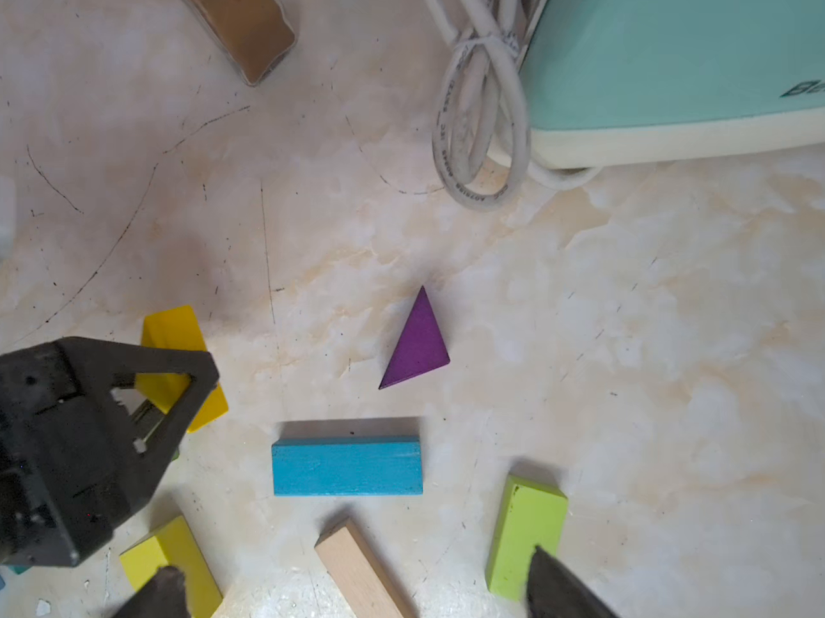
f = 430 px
### Assuming the gripper does not move, does the yellow cube at pixel (169, 549) need to slide leftward to line up with it? (yes/no)
no

### Which side of the image would the yellow cube at pixel (169, 549) move toward on its way to the light blue block at pixel (318, 466), the left or the right?
right

